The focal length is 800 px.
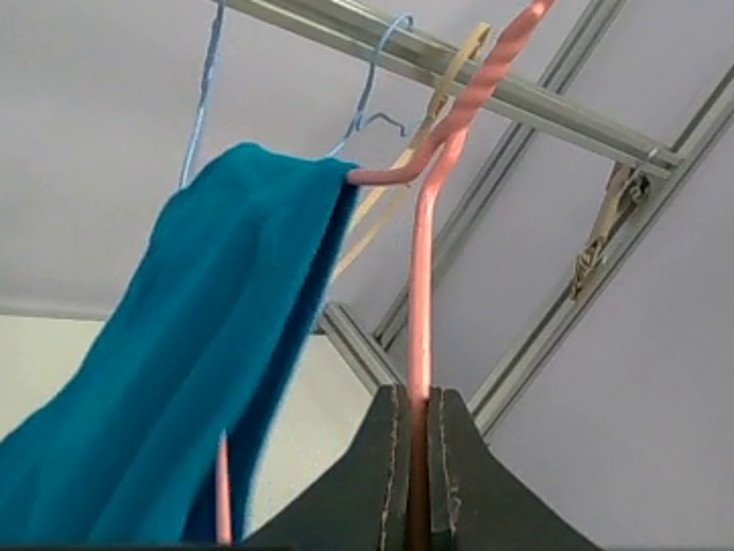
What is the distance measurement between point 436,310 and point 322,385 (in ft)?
0.824

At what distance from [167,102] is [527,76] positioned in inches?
20.07

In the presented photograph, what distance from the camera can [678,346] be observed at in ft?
2.954

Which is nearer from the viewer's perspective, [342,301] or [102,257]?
[102,257]

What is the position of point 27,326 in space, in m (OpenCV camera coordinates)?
(-0.375, 0.057, 0.909)

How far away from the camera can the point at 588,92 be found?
1079 millimetres

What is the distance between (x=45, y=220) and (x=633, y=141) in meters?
0.627

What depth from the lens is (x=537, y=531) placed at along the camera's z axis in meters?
0.077

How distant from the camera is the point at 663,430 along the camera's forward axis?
0.905m

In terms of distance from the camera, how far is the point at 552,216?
1.099 metres

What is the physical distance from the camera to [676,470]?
88.9 cm

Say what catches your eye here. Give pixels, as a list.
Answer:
- pink hanger (417, 287)

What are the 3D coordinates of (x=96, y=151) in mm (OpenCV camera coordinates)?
(-284, -131, 865)

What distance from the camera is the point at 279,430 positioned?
95.7cm

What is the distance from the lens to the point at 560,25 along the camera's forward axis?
3.513 feet

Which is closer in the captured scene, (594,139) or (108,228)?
(594,139)

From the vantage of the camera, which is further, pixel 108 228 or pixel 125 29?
pixel 108 228
